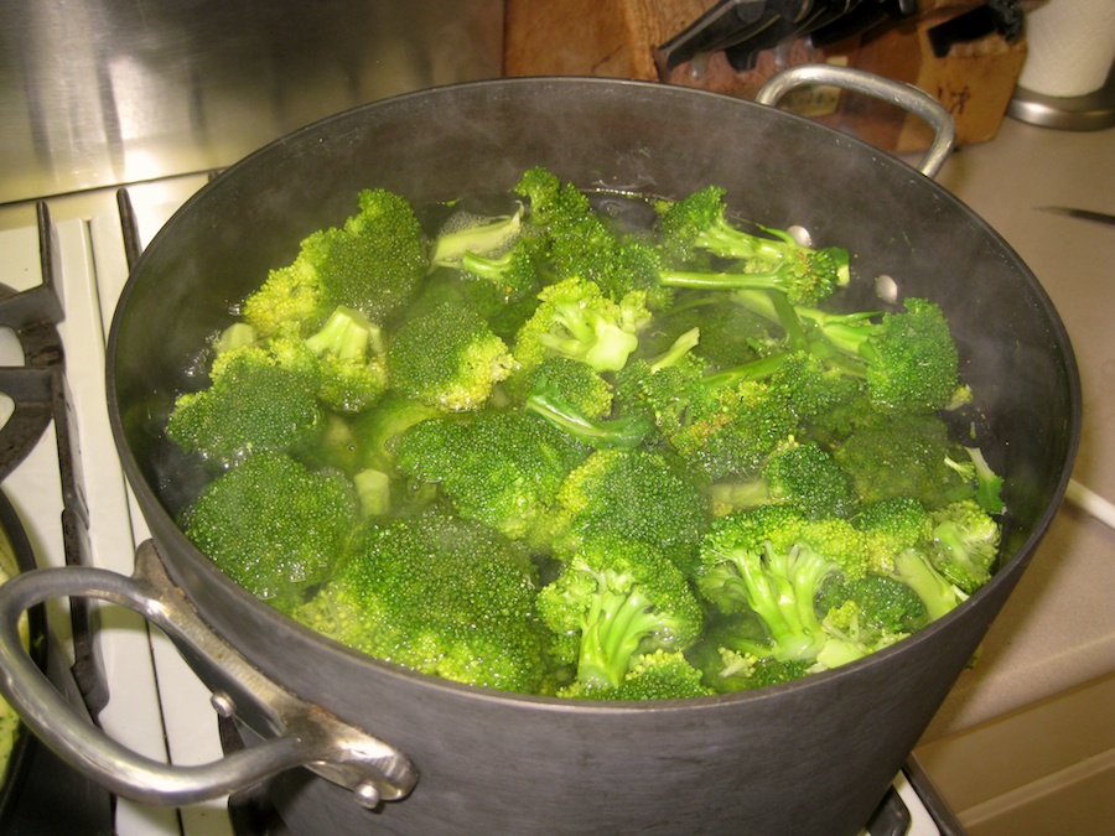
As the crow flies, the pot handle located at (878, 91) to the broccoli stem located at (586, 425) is 167 mm.
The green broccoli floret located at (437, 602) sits 346 mm from the camera.
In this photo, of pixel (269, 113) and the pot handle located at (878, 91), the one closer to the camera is the pot handle located at (878, 91).
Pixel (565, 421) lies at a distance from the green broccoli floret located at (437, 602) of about 89 mm.
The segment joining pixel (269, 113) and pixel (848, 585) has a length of 379 mm.
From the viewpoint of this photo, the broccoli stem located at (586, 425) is 406 mm away.
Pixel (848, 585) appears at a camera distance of 376 mm.
